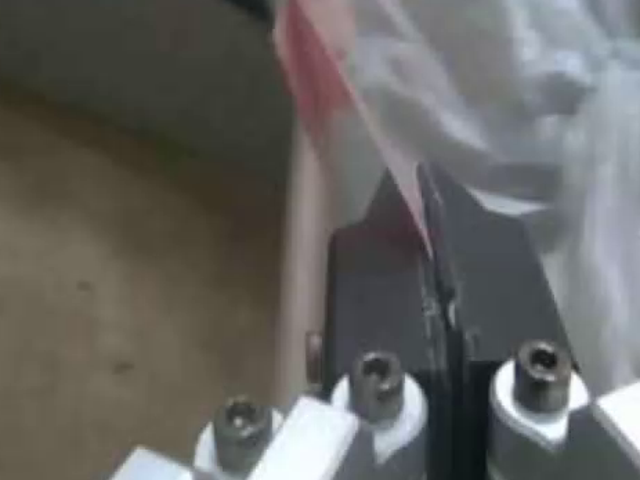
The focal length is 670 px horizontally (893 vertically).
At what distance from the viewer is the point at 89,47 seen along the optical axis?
0.57 metres

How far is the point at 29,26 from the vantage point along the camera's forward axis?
22.14 inches

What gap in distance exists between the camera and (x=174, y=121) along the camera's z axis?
24.94 inches

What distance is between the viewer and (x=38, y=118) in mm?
646

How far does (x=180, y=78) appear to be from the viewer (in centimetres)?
59.2

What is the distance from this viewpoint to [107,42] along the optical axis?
566mm

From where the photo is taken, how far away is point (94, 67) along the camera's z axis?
1.931ft

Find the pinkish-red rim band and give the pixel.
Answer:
(321, 69)

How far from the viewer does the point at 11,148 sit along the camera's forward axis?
623mm

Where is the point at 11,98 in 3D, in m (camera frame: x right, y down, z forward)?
(-0.291, -0.101, 0.642)
